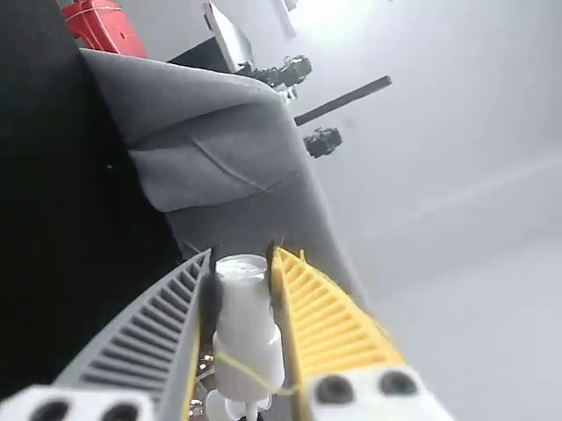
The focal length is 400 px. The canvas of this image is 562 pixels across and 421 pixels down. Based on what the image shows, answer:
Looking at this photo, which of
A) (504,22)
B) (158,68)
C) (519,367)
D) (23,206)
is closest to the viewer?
(23,206)

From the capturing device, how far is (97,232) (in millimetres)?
388

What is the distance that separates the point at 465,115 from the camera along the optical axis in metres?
2.23

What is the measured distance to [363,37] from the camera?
2.23 metres

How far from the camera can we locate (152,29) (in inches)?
97.08

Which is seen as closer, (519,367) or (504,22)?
(519,367)

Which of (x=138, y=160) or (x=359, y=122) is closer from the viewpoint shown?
(x=138, y=160)

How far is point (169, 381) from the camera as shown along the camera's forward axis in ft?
0.27

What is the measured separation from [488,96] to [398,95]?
0.48 m

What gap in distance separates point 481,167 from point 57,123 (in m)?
2.35

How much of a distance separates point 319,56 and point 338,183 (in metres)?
0.75

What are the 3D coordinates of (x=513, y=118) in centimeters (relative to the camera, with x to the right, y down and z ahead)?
(132.7, -48.4, 220.2)

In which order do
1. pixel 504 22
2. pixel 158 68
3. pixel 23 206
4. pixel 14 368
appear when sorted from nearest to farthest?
pixel 14 368 < pixel 23 206 < pixel 158 68 < pixel 504 22

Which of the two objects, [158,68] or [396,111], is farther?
[396,111]

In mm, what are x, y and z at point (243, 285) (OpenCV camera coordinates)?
(-9, 25, 126)

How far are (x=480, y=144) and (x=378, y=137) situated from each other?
1.826ft

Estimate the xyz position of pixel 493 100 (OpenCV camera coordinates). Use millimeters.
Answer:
(1212, -584, 2196)

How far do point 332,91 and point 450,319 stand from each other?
144.0cm

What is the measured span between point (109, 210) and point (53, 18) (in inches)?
9.19

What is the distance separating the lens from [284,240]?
1.564ft

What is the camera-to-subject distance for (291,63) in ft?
4.48

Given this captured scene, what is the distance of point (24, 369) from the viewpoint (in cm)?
26.8

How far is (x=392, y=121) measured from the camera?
2.30 m
